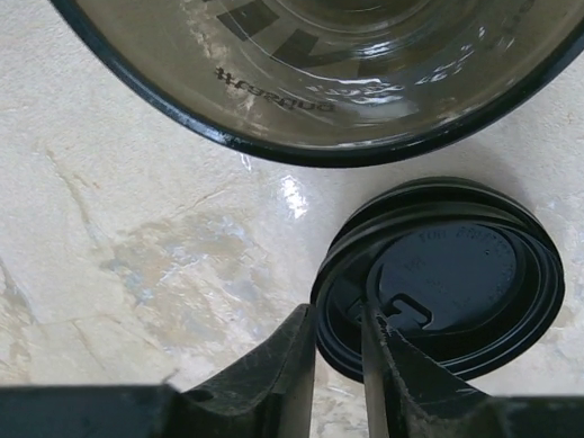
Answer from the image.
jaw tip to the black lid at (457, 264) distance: 5.4 centimeters
